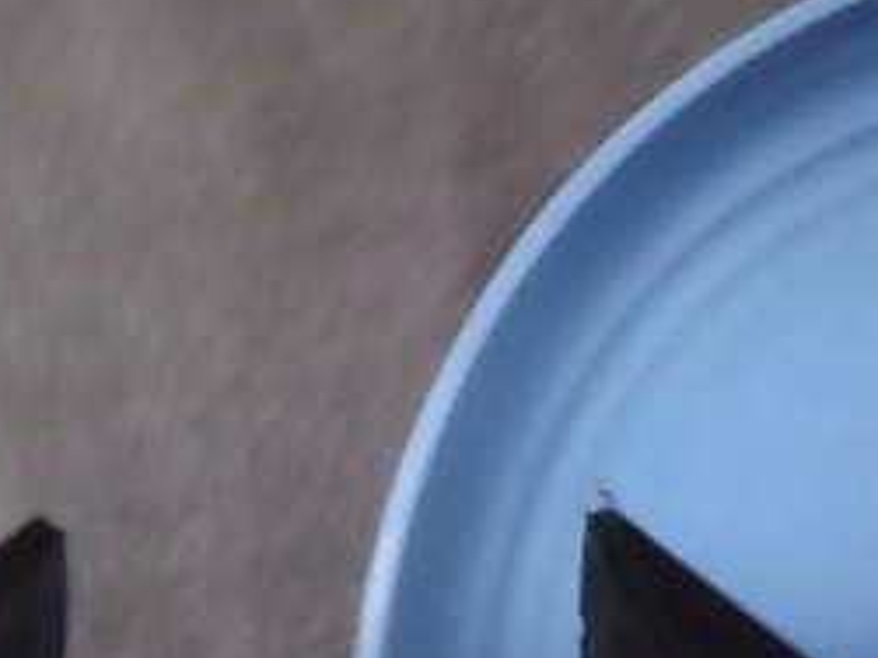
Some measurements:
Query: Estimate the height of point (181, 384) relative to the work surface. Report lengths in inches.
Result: 0 inches
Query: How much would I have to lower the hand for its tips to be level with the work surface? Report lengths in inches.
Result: 3 inches
